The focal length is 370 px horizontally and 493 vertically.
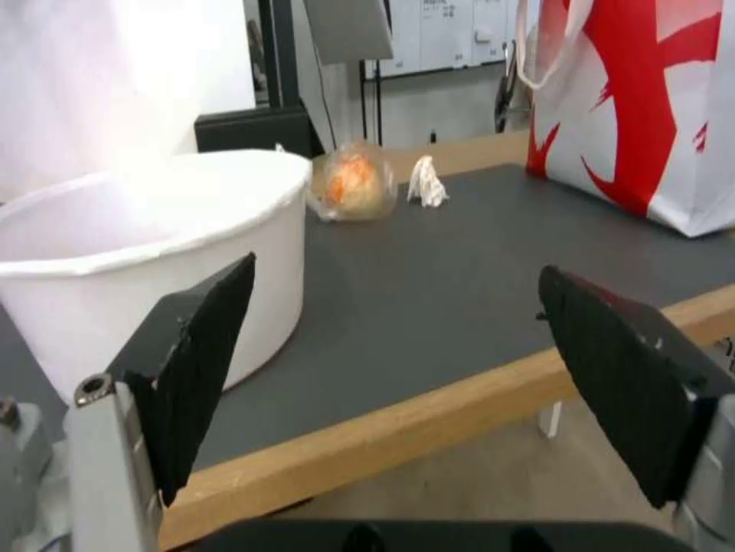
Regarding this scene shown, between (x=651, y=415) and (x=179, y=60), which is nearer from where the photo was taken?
(x=651, y=415)

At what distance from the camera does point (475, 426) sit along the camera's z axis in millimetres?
242

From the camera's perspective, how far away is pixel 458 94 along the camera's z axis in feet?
11.875

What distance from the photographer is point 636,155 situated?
401 millimetres

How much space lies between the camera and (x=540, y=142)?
1.829ft

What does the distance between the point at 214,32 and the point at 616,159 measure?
2.306 feet

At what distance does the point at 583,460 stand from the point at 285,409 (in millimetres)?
1240

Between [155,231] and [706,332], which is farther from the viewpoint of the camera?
[155,231]

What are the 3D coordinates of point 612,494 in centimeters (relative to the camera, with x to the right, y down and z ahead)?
(72.0, 48.2, 106.7)

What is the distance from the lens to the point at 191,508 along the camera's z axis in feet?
0.643

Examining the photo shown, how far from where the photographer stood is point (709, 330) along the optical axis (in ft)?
0.943

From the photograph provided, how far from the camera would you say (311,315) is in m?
0.321

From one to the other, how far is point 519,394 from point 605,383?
16.0 cm

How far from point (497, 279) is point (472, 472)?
95.0cm

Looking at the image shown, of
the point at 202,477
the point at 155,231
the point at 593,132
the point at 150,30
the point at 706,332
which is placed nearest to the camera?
the point at 202,477

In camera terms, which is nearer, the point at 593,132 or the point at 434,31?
the point at 593,132

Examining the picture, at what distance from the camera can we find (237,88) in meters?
0.759

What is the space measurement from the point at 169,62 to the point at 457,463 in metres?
1.113

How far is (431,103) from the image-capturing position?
3.555 meters

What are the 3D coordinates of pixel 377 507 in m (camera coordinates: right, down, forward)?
(0.035, 0.511, 1.084)

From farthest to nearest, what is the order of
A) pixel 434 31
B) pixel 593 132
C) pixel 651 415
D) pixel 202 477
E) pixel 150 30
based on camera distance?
pixel 434 31
pixel 150 30
pixel 593 132
pixel 202 477
pixel 651 415

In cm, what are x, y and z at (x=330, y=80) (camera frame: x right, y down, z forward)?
(-29.5, -123.0, 315.2)

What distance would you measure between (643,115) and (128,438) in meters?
0.487
